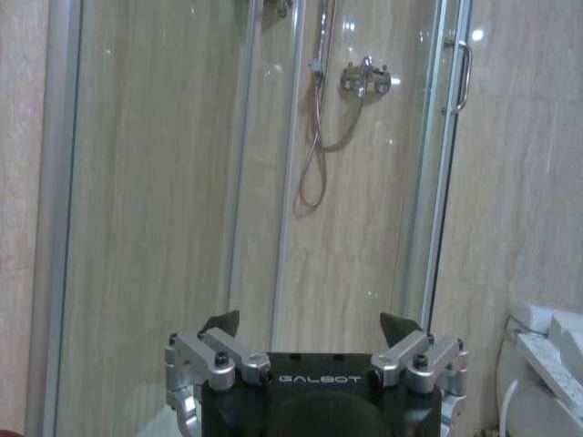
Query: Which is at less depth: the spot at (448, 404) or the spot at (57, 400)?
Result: Depth-wise, of the spot at (448, 404) and the spot at (57, 400), the nearer is the spot at (448, 404).
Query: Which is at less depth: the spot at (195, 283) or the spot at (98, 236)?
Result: Depth-wise, of the spot at (195, 283) and the spot at (98, 236), the nearer is the spot at (98, 236).
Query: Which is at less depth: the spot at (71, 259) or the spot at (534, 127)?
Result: Depth-wise, of the spot at (71, 259) and the spot at (534, 127), the nearer is the spot at (71, 259).
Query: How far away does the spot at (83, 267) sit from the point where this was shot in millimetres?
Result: The z-distance from the camera to the spot at (83, 267) is 623 mm.
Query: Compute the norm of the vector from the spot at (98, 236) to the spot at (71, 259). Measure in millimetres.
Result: The real-world distance between the spot at (98, 236) and the spot at (71, 259) is approximately 61 mm.
